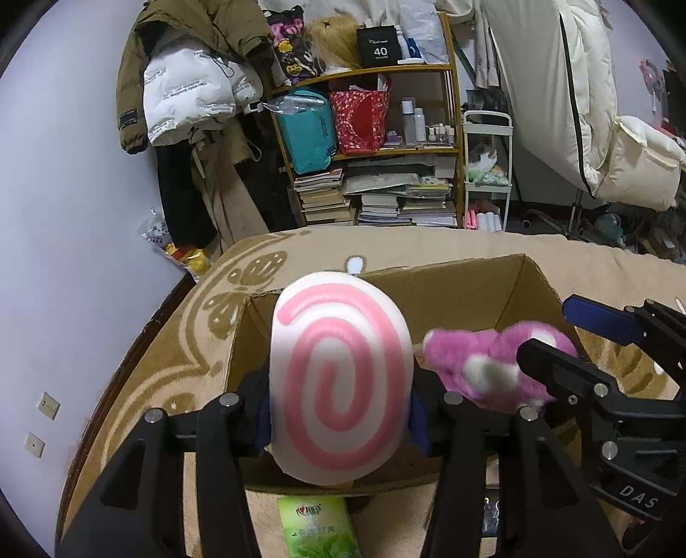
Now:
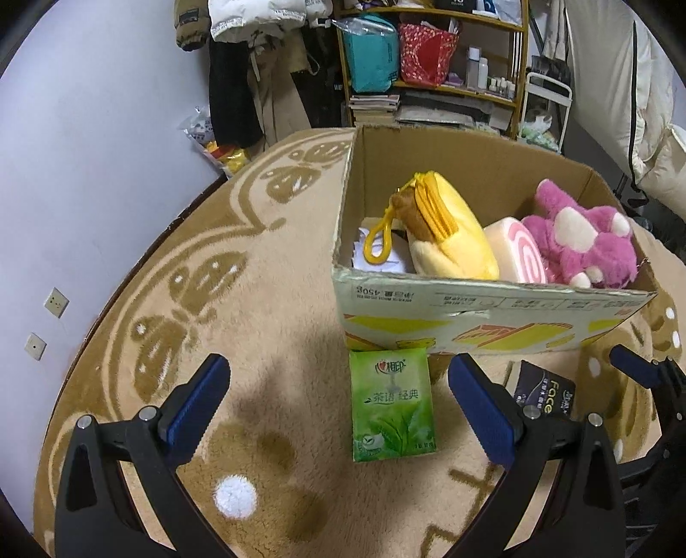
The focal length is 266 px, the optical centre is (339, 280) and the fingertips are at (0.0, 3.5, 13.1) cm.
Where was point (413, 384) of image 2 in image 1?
[330, 522]
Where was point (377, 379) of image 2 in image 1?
[299, 520]
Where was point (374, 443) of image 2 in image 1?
out of view
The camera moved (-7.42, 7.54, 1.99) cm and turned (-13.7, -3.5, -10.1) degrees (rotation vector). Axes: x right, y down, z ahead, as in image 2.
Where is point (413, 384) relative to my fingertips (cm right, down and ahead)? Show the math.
Same point in image 1: (330, 522)
Lens distortion: too large to triangulate
Depth by eye ~ 15.7 cm
Right of the camera ~ 4.8 cm
Down from the camera ~ 6.7 cm
Offset = (right, down, depth) - fingertips = (4.8, 6.7, 15.7) - (0.0, 3.5, 13.1) = (4.8, 3.2, 2.6) cm
Between the fingers? no
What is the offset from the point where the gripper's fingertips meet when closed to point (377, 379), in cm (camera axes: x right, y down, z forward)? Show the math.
Same point in image 1: (299, 520)
Lens distortion: too large to triangulate
Depth by eye ~ 16.0 cm
Right of the camera ~ 2.5 cm
Down from the camera ~ 6.3 cm
Offset = (right, down, depth) - fingertips = (2.5, 6.3, 16.0) - (0.0, 3.5, 13.1) = (2.5, 2.8, 2.9) cm
Between the fingers? no
